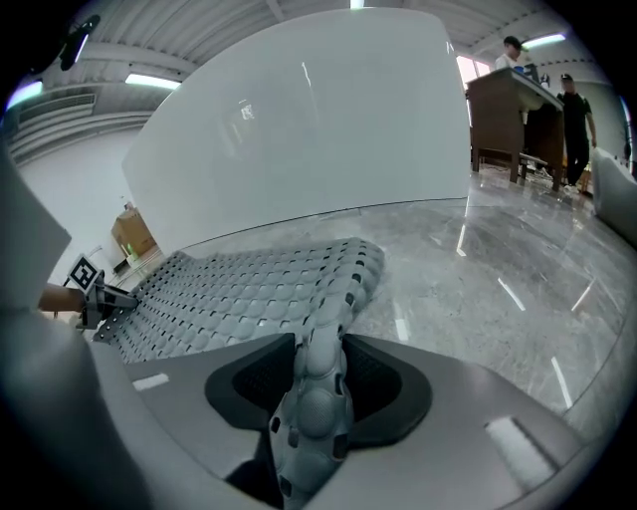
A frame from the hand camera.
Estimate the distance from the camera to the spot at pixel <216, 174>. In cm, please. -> About 35.5 cm
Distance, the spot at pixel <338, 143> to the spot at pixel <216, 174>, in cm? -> About 34.9 cm
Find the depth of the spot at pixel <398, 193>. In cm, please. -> About 33.7 cm
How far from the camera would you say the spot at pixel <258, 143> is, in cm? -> About 30.5 cm
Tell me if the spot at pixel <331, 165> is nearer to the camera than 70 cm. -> Yep
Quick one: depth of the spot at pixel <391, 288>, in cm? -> About 14.1 cm
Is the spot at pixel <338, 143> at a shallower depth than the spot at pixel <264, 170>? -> Yep
